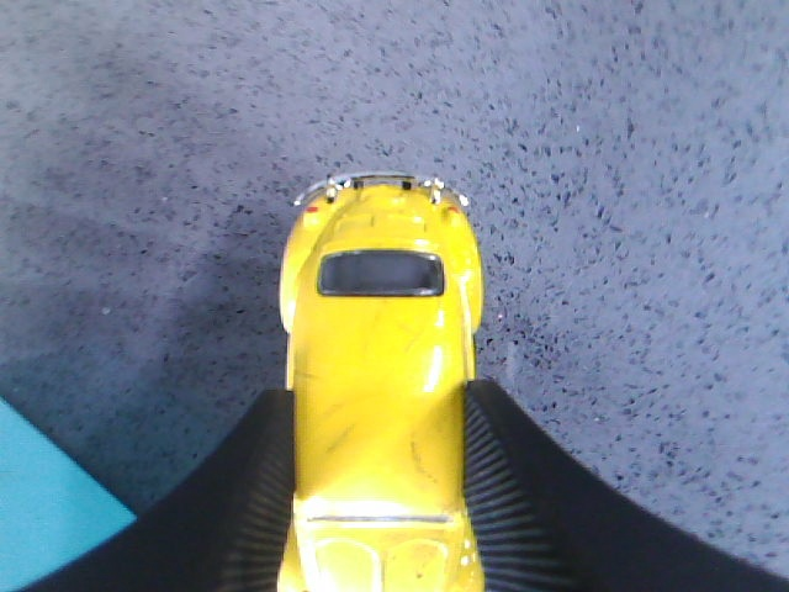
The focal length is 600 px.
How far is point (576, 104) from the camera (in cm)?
22.4
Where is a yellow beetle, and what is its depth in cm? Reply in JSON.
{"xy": [382, 278], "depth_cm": 11.5}
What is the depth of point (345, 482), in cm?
10.7
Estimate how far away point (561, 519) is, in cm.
6.8
